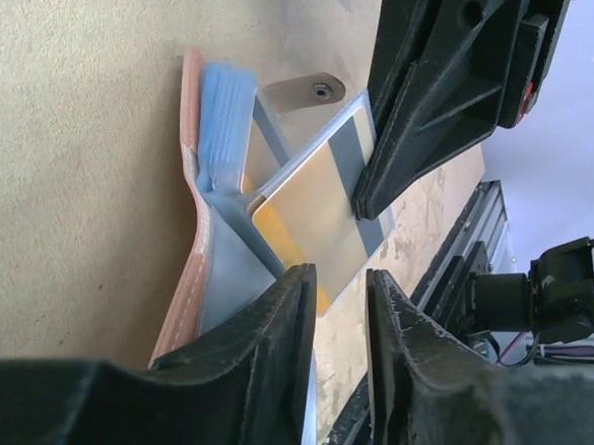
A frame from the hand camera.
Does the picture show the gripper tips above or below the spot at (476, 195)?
Below
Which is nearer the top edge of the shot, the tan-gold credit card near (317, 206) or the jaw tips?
The tan-gold credit card near (317, 206)
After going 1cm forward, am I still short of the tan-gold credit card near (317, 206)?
Yep
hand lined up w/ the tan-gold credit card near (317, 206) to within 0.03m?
Yep
